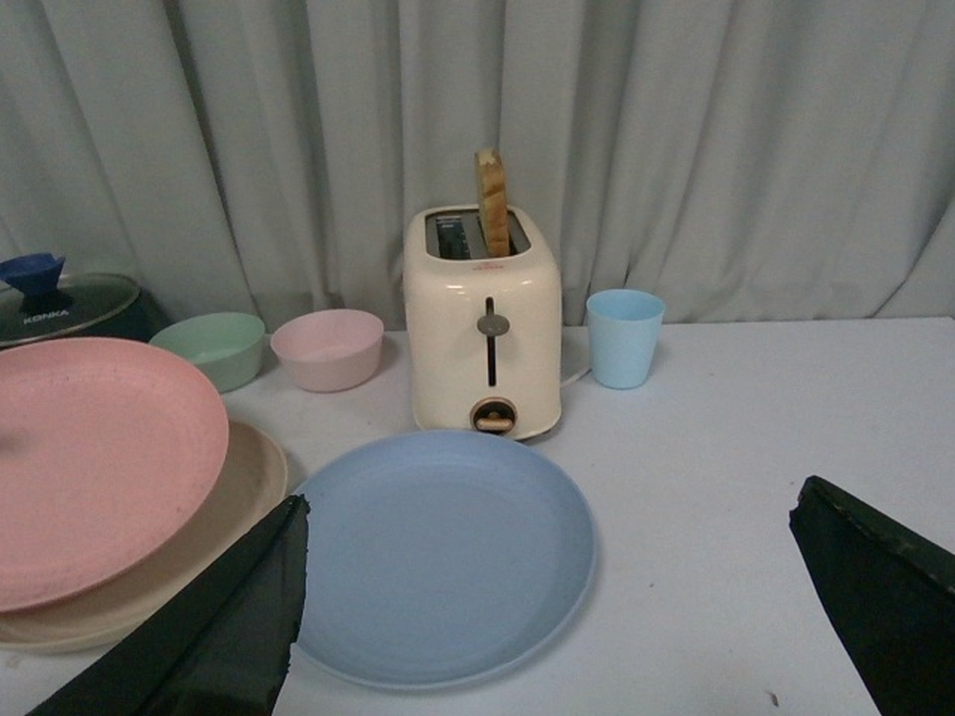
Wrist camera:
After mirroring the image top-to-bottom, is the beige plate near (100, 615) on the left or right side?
left

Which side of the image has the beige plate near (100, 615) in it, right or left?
left

